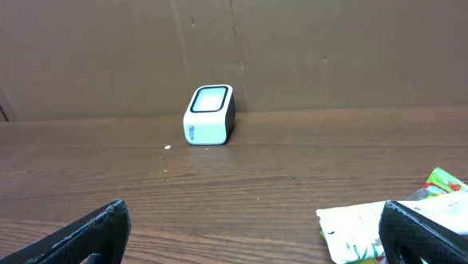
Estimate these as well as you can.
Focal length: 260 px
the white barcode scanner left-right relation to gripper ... Left.
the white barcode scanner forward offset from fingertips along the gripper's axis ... 39 centimeters.
